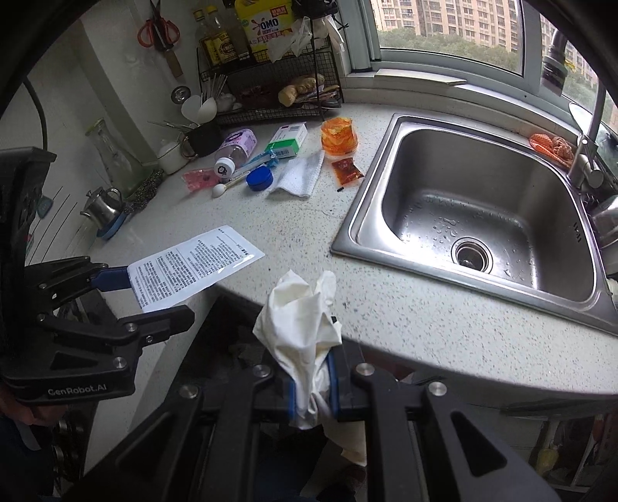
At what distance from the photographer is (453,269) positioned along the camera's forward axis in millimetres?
223

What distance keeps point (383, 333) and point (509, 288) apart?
0.159 m

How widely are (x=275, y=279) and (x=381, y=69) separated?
59.7 centimetres

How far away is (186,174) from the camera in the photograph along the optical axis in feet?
1.298

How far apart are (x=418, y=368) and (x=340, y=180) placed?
0.276 m

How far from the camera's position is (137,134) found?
439 millimetres

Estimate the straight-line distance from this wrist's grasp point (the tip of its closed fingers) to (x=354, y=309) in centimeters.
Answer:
11.5

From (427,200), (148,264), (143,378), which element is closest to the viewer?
(148,264)

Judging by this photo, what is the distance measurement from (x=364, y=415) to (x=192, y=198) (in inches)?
18.80

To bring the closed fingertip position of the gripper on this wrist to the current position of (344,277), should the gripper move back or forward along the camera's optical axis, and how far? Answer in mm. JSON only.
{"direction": "forward", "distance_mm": 127}

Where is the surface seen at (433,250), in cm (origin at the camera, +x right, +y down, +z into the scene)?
(26.7, -3.6, 46.0)

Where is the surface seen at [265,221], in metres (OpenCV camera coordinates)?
(-0.064, -0.064, 0.328)

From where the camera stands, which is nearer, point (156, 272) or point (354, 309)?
point (156, 272)

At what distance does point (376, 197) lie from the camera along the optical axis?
30.8 cm

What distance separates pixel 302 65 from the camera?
17.26 inches

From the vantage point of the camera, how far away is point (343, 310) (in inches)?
9.34

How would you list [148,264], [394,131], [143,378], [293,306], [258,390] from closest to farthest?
1. [258,390]
2. [293,306]
3. [148,264]
4. [143,378]
5. [394,131]

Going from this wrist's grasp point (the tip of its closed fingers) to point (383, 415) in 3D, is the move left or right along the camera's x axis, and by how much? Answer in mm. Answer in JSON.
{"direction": "right", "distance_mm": 19}

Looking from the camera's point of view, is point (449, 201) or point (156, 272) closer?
point (156, 272)

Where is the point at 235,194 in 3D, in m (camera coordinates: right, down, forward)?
(-0.129, -0.125, 0.384)

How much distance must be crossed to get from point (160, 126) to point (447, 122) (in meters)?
0.724

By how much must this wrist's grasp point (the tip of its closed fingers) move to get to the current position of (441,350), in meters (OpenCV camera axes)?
(0.126, 0.045, 0.062)

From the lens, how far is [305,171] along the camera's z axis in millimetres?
359

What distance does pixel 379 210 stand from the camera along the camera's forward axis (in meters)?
0.297

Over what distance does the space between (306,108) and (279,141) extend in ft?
0.476

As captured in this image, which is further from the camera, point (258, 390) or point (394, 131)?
point (394, 131)

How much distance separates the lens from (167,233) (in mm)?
381
